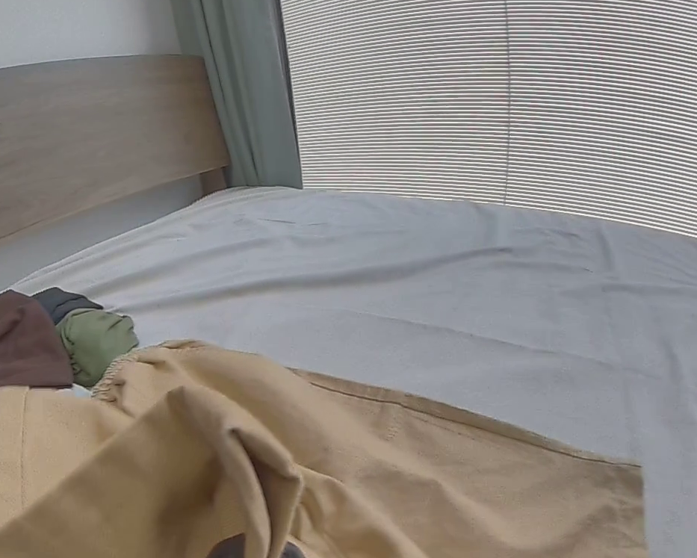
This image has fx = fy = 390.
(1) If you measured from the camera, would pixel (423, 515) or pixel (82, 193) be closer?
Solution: Pixel (423, 515).
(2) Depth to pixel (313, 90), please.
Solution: 116.8 cm.
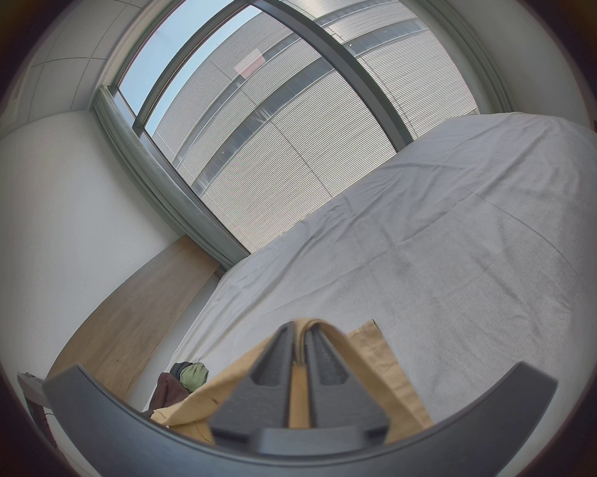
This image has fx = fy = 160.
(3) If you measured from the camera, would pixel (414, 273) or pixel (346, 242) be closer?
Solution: Pixel (414, 273).
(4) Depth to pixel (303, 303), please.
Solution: 36.0 cm.
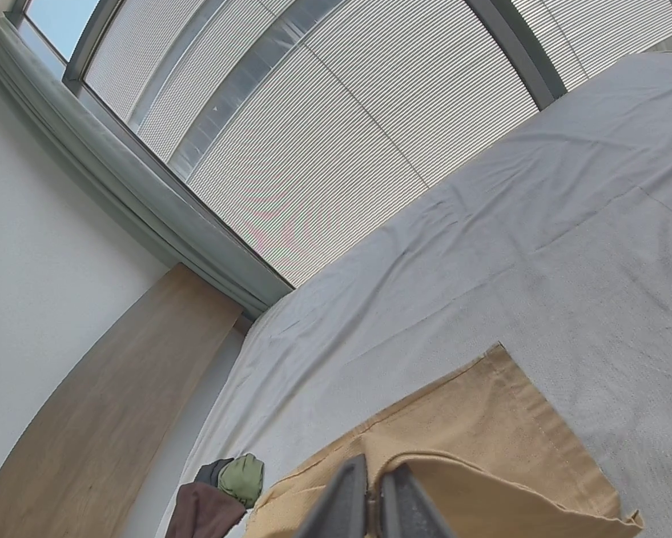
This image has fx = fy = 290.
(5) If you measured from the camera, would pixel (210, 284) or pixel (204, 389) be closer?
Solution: Pixel (204, 389).
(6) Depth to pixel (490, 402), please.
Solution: 26.5 cm.
